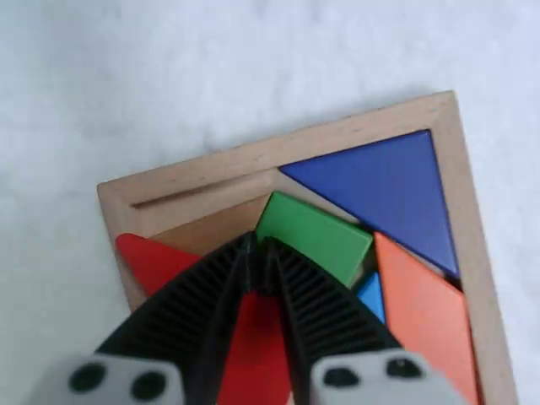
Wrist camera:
1. From where this photo was taken, how far away is the square wooden tray seen at (254, 156), in inches? Format: JSON
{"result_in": 5.3}
2. From where this photo was taken, how far away is the dark blue triangle seen at (380, 181), in inches? Format: JSON
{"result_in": 5.1}
3. From where this photo was taken, how far away is the red triangle seen at (153, 257), in inches? Format: JSON
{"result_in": 5.3}
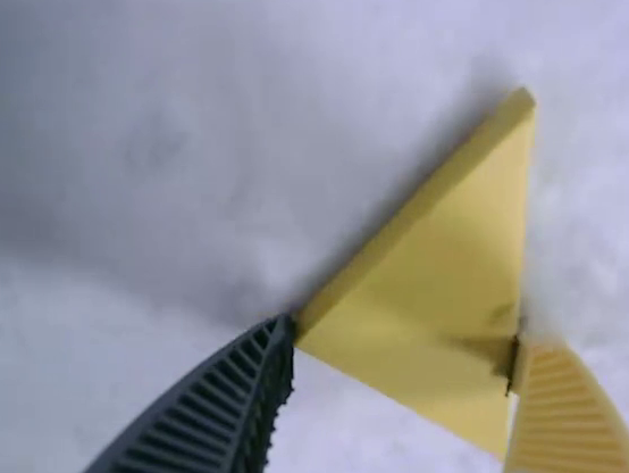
4. From where this photo was taken, how far away is the yellow triangle seen at (439, 297), in inches? Format: JSON
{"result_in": 4.2}
5. From where this photo was taken, how far away is the surface at (98, 442), in inches? Format: JSON
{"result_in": 5.9}
6. From where this photo was taken, how far away is the surface at (26, 271), in inches? Format: JSON
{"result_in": 4.5}
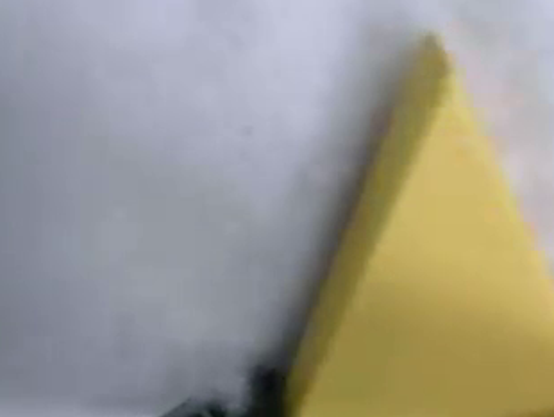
7. From where this photo was taken, how far away is the yellow triangle seen at (435, 249), in inches? Format: JSON
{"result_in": 3.8}
8. From where this photo was taken, how far away is the surface at (318, 104), in inches? Format: JSON
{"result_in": 3.5}
9. From where this photo was taken, how far away is the surface at (456, 8), in inches? Format: JSON
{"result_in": 3.2}
